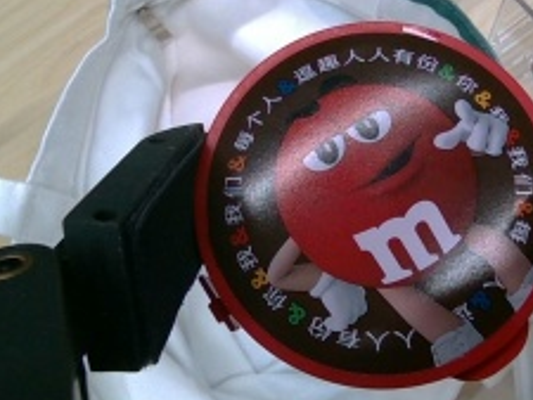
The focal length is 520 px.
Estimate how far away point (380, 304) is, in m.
0.08
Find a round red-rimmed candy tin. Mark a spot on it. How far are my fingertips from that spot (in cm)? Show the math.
Where the fingertips would meet: pixel (387, 170), depth ~ 11.2 cm
Round red-rimmed candy tin: pixel (380, 190), depth ~ 8.6 cm
Forward = object depth - fingertip depth = 8.6 - 11.2 = -2.6 cm
Right of the fingertips ~ -0.3 cm
Down from the fingertips ~ 0.3 cm
Distance = sqrt(forward**2 + right**2 + down**2) = sqrt((-2.6)**2 + (-0.3)**2 + 0.3**2) = 2.6 cm
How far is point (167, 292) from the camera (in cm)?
7.9
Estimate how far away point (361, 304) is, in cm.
8.4
